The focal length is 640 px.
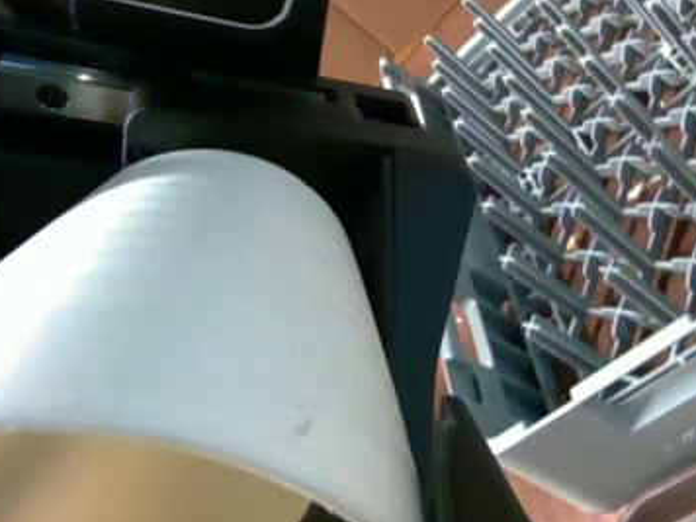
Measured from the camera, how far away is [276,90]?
13.3 cm

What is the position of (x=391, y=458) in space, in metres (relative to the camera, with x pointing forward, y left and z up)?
(0.073, -0.005, -0.022)

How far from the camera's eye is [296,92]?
0.134 meters

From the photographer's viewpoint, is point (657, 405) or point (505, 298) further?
point (505, 298)

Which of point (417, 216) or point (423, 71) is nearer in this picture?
point (417, 216)

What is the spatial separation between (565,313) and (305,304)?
1.218 feet

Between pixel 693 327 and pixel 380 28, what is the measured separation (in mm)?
627

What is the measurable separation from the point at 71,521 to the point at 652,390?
0.273 m

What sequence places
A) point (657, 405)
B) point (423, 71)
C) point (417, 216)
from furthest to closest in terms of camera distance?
point (423, 71)
point (657, 405)
point (417, 216)

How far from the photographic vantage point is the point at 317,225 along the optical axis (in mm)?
110

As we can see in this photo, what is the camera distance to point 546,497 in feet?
1.283

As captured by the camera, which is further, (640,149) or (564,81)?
(564,81)

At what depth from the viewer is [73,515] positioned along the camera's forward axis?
0.104 m

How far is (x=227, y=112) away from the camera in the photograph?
123 mm

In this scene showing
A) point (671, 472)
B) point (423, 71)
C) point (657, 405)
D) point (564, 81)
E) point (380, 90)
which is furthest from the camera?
point (423, 71)

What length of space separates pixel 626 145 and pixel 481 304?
0.159 m

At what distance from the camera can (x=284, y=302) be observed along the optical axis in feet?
0.270

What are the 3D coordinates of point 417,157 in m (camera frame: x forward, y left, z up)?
(0.127, -0.014, 0.021)

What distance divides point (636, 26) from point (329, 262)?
498 mm

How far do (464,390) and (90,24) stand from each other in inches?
11.41

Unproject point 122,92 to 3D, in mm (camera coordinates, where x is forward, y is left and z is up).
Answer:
(129, 45, 34)

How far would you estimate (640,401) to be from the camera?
301 mm

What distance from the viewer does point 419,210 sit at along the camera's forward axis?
4.83 inches
